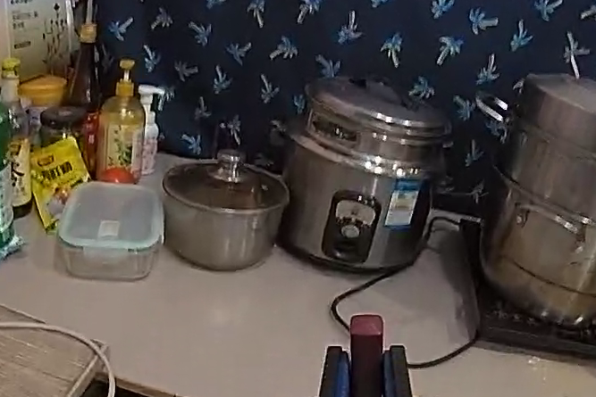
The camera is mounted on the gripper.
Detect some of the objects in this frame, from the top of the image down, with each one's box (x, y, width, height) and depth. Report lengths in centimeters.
1. yellow soap bottle: [96, 60, 50, 119], 85.8 cm
2. silver rice cooker: [280, 78, 169, 192], 76.3 cm
3. metal pot with lid: [162, 150, 128, 120], 73.5 cm
4. clear plastic container: [56, 182, 108, 98], 67.5 cm

